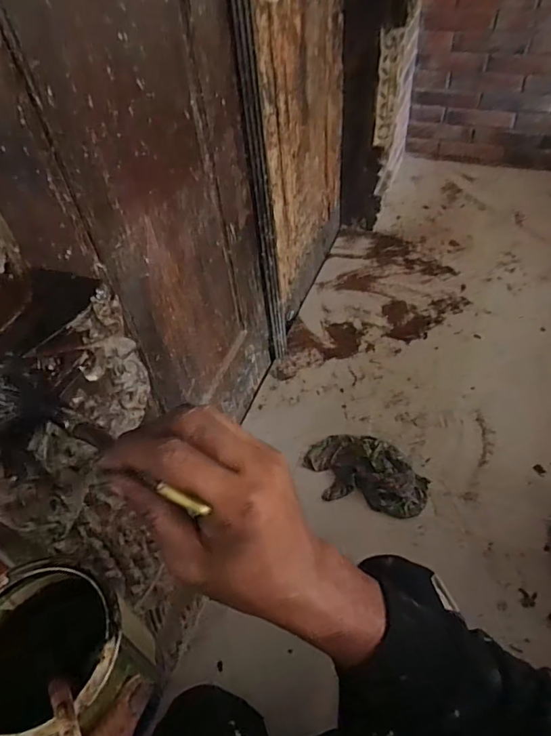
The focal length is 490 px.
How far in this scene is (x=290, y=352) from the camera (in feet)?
4.250

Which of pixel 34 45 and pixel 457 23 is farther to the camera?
pixel 457 23

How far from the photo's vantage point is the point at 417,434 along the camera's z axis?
1.088m

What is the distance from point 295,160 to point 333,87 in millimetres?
282

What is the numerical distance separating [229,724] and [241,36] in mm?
1011

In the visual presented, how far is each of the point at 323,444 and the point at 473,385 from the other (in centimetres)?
40.6

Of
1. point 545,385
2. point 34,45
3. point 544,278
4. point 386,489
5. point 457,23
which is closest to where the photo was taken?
point 34,45

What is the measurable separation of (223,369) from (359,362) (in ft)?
1.317

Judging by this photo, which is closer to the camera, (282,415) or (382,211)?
(282,415)

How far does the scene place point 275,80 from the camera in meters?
0.967

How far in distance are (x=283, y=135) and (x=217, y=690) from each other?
1.054 meters

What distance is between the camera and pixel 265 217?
99.4cm

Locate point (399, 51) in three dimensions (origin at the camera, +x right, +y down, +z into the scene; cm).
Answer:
(31.8, -81.1, 125.8)

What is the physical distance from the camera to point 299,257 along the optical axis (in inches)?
51.69

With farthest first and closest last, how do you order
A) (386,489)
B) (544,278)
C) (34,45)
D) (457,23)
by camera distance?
(457,23) > (544,278) > (386,489) > (34,45)

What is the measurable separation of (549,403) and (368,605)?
987mm

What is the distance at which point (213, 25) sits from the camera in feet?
2.331

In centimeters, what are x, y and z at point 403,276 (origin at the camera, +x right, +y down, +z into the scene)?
(38.1, -27.1, 146.0)

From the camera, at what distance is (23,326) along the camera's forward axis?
0.362m

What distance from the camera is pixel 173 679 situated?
2.647 ft

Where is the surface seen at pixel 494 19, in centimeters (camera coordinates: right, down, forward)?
(68.9, -109.6, 154.5)

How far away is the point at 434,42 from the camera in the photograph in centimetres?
161.9
